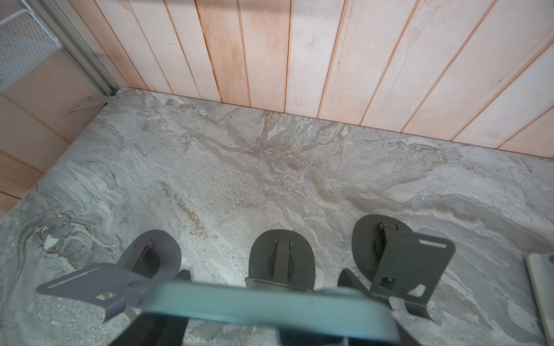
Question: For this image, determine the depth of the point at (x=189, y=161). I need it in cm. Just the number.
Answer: 32.9

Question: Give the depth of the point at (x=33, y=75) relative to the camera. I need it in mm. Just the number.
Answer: 351

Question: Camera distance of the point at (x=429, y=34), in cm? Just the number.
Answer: 23.1

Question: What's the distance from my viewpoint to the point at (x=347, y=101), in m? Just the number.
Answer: 0.328

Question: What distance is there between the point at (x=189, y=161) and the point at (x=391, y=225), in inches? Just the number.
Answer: 12.2

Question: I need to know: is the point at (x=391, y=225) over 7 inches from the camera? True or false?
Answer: true

